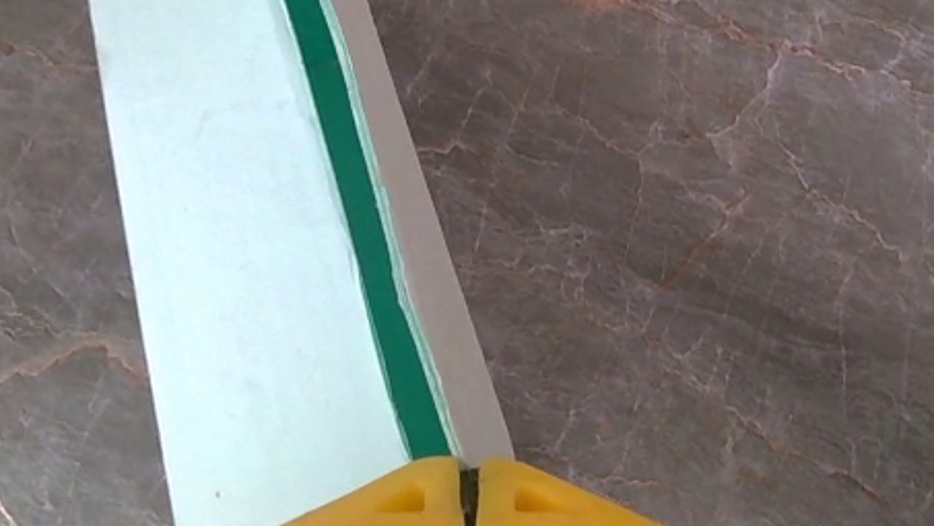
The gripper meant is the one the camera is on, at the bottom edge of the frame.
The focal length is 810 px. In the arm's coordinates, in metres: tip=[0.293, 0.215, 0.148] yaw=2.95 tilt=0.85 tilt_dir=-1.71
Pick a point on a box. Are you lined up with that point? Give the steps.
Box: pixel (221, 223)
Spot straight below the gripper: (512, 518)
Error right in the image ≈ -0.047 m
Error up in the image ≈ 0.046 m
Image right, in the arm's axes = (cos(yaw), sin(yaw)) = (cos(2.95), sin(2.95)) = (-0.982, 0.190)
Image up, in the arm's axes = (-sin(yaw), cos(yaw)) = (-0.190, -0.982)
Move = error right × image right + error up × image up = -0.047 × (-0.982, 0.190) + 0.046 × (-0.190, -0.982) = (0.037, -0.054) m
Goal = tip + move = (0.293, 0.215) + (0.037, -0.054) = (0.330, 0.161) m
Length of the move = √(0.037² + (-0.054)²) = 0.065 m
Lined up (within 0.02 m)? 0.065 ≥ 0.02, so no
